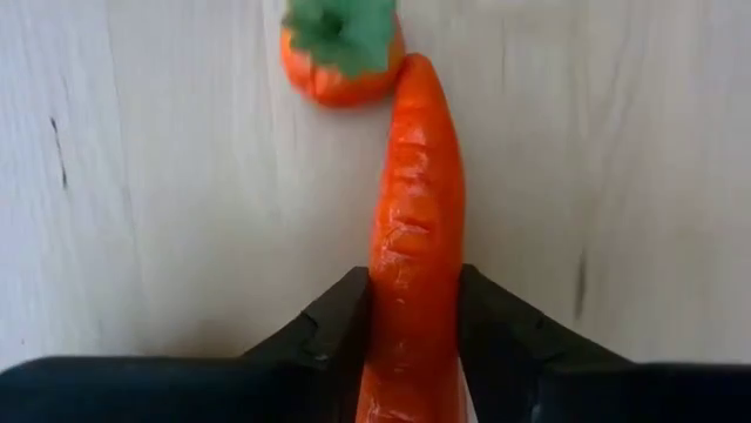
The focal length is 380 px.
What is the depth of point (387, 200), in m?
0.099
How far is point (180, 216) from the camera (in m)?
0.121
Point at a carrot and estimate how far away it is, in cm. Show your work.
Pixel: (411, 391)
Edges: (372, 238), (461, 238)
Size in the image = 461 - 372 = 89 px
Real size ~ 2.3 cm
Depth = focal length * real size / size in the image = 380 * 2.3 / 89 = 9.8 cm
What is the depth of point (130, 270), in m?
0.122
